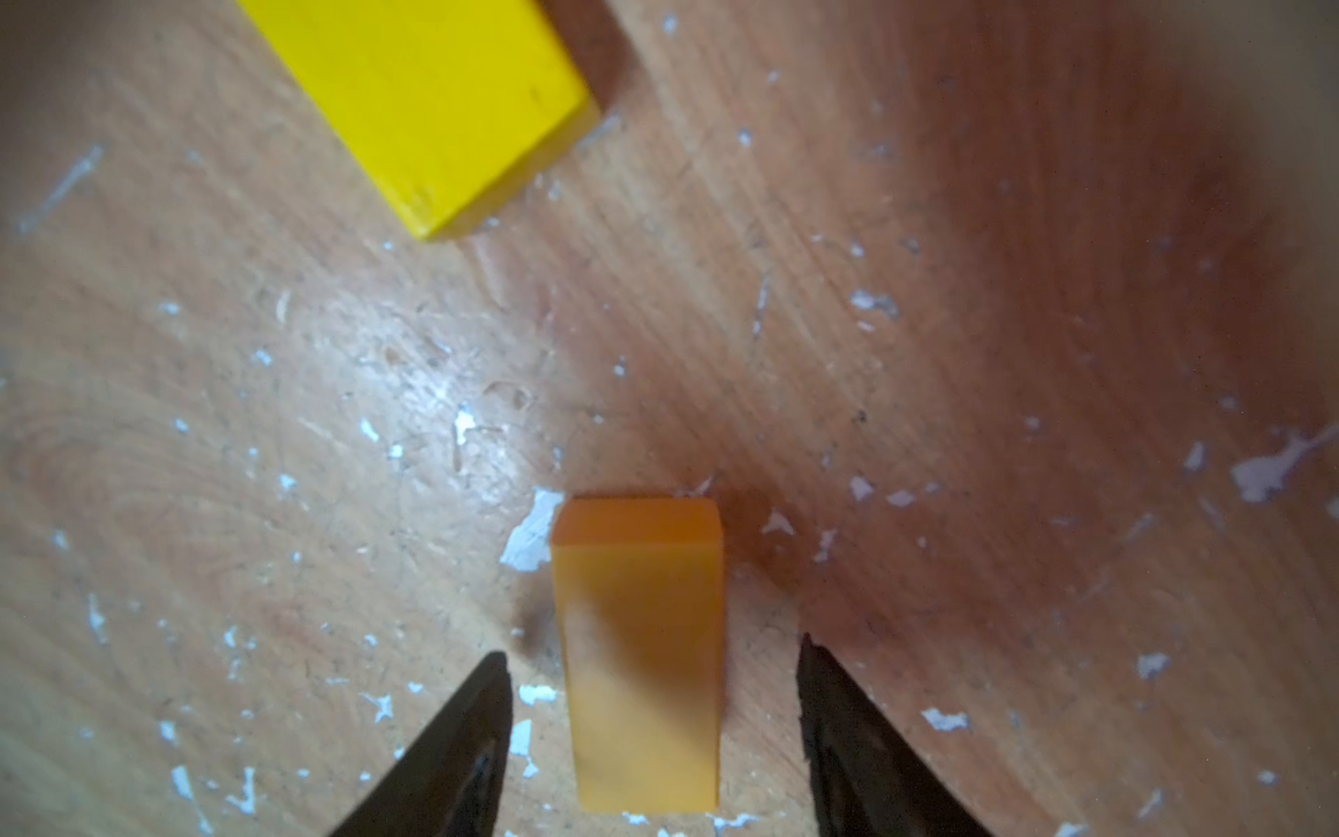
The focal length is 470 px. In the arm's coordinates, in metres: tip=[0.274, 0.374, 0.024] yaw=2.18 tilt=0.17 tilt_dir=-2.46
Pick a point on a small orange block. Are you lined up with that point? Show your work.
Small orange block: pixel (641, 653)
Where the gripper would land: (659, 677)
Offset right in the picture ≈ -0.004 m
Offset up in the picture ≈ 0.014 m
Picture right, in the arm's axes = (cos(yaw), sin(yaw)) = (cos(2.18), sin(2.18)) = (-0.572, 0.820)
Picture up, in the arm's axes = (-sin(yaw), cos(yaw)) = (-0.820, -0.572)
Move = offset right * picture right + offset up * picture up = -0.004 * (-0.572, 0.820) + 0.014 * (-0.820, -0.572) = (-0.009, -0.011) m
Target = tip + move = (0.274, 0.374) + (-0.009, -0.011) = (0.265, 0.363) m
Length of the move = sqrt((-0.009)^2 + (-0.011)^2) = 0.014 m
Lined up (within 0.02 m)? 0.014 < 0.02, so yes
